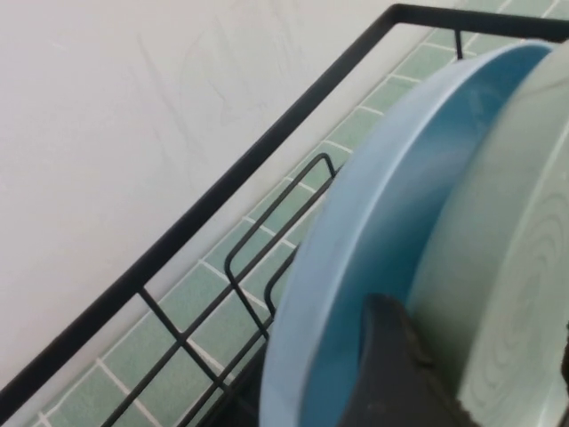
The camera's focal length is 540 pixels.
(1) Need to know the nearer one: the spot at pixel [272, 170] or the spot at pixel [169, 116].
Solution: That's the spot at pixel [169, 116].
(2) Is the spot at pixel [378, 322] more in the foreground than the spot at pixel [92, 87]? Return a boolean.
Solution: true
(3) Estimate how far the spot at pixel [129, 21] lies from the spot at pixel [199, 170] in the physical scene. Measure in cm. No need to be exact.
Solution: Approximately 13 cm.
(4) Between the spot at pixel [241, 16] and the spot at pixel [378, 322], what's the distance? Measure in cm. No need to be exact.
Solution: Estimated: 36 cm.
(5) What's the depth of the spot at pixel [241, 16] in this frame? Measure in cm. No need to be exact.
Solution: 41 cm.
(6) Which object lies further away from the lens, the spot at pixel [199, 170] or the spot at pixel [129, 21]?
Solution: The spot at pixel [199, 170], it's more distant.
